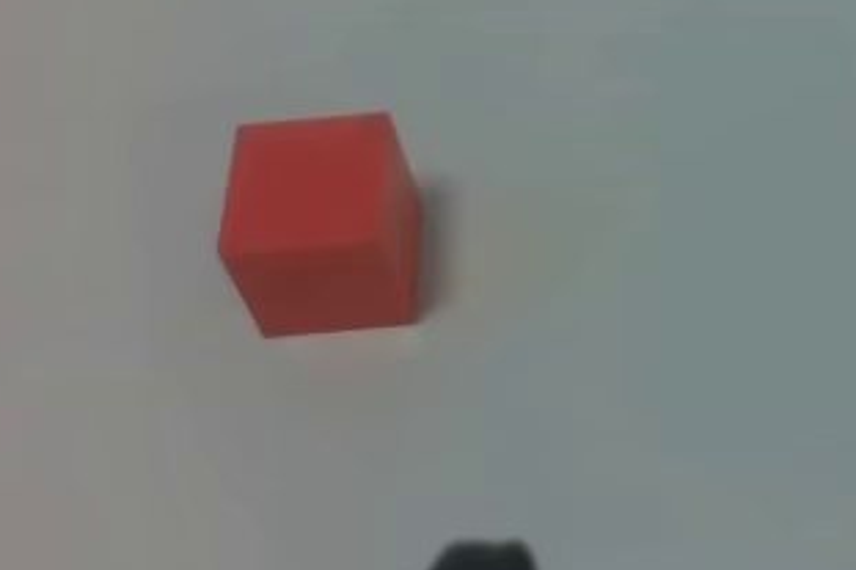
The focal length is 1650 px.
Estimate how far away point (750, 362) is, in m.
0.391
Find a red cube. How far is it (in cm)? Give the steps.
Position in the image: (323, 221)
Edges: (312, 121), (330, 332)
Size in the image = √((330 - 312)² + (332 - 121)²) = 212 px
Real size ≈ 5.1 cm
Depth = focal length × real size / size in the image = 1650 × 5.1 / 212 = 39.7 cm
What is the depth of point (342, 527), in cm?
37.4
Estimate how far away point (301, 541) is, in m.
0.372
